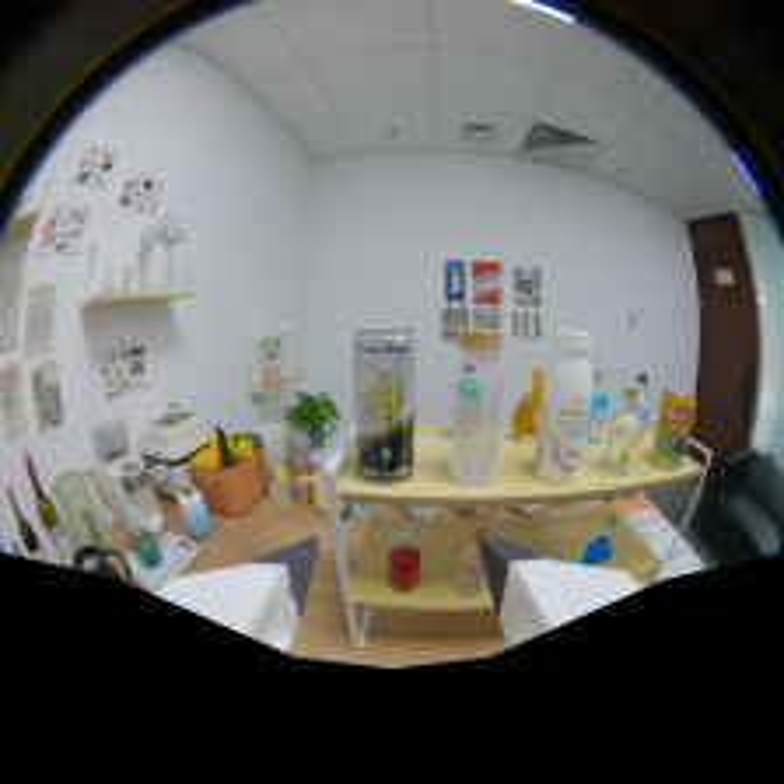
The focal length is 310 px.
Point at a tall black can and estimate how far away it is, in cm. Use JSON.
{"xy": [383, 404], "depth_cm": 25.9}
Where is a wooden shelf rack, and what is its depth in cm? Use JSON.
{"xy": [509, 488], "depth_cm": 26.7}
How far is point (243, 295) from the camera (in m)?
1.265
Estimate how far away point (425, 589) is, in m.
0.330
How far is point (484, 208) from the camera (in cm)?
176.1
